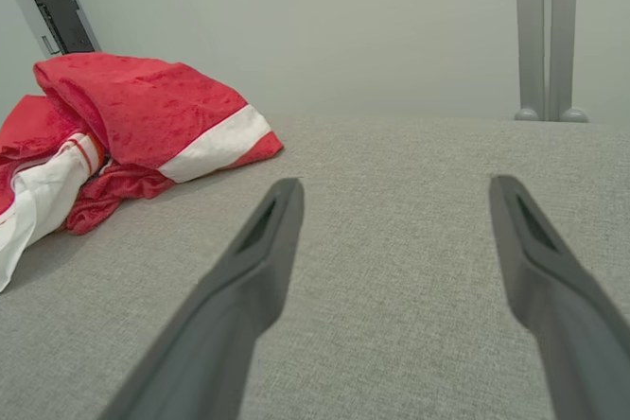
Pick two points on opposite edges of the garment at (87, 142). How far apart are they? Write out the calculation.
Real size ≈ 13.8 cm
Edge pixels: (46, 60), (118, 204)
Apparent size = √((118 − 46)² + (204 − 60)²) = 161 px
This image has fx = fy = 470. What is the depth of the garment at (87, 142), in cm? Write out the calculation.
Depth = focal length × real size / apparent size = 470 × 13.8 / 161 = 40.3 cm
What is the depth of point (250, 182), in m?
0.410
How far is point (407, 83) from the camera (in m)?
0.804
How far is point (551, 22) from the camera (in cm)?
66.0
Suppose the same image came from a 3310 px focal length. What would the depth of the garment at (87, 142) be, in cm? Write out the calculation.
Depth = focal length × real size / apparent size = 3310 × 13.8 / 161 = 283.7 cm
